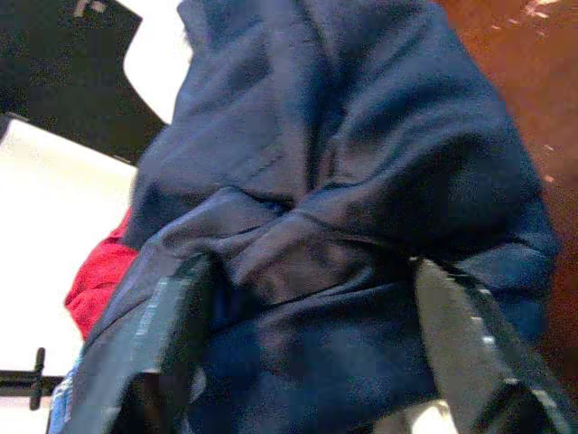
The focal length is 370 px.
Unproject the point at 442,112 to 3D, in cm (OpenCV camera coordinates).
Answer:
(3.9, -2.7, 9.8)

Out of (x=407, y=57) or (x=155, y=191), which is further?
(x=155, y=191)

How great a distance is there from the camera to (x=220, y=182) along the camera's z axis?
0.406ft

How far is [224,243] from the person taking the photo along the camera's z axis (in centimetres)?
11.0

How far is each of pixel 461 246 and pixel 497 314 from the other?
0.027m

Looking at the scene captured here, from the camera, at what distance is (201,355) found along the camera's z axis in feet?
0.328

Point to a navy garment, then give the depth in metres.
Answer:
(361,181), 0.103 metres

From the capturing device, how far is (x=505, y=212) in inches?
3.68

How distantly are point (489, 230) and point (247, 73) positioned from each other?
92 millimetres

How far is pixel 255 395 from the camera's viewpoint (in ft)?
0.328

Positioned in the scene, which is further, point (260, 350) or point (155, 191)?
point (155, 191)

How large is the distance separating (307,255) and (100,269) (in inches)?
9.77

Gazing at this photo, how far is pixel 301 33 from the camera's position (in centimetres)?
11.2

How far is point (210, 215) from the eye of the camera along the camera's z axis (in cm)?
11.4

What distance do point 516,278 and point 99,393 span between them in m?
0.095

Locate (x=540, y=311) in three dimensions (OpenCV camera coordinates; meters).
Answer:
(0.064, 0.025, 0.095)

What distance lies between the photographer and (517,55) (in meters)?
0.179

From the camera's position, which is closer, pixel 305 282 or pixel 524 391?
pixel 524 391
